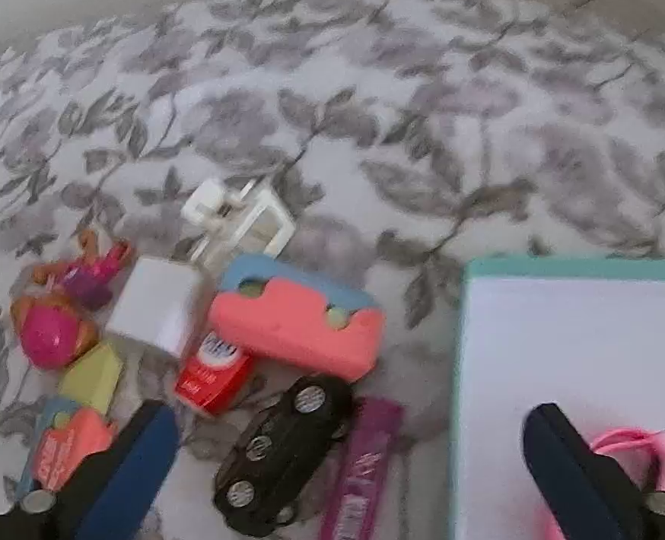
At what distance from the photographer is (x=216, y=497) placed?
0.519ft

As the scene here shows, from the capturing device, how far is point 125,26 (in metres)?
0.414

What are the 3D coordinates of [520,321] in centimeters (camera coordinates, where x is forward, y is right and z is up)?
(20.1, 8.5, -2.3)

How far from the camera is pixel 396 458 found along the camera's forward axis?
0.600 ft

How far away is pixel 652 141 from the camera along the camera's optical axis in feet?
0.815

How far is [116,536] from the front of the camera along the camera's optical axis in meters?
0.074

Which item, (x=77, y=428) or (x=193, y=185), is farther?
(x=193, y=185)

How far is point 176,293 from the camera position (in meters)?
0.208

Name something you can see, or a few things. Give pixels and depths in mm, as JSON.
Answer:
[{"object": "floral blanket", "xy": [338, 103], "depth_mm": 293}]

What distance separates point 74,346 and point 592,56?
400 mm

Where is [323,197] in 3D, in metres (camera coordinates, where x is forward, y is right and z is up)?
(0.256, -0.005, 0.040)

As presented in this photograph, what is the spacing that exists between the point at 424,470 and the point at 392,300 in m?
0.080

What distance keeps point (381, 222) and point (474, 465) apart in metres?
0.129

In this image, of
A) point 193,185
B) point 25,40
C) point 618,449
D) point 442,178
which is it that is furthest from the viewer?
point 25,40

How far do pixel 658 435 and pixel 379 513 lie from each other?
4.74 inches

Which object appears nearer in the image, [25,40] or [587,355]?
[587,355]

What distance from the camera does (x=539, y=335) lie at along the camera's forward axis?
0.645 feet

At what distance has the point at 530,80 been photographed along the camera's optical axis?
28.7 centimetres
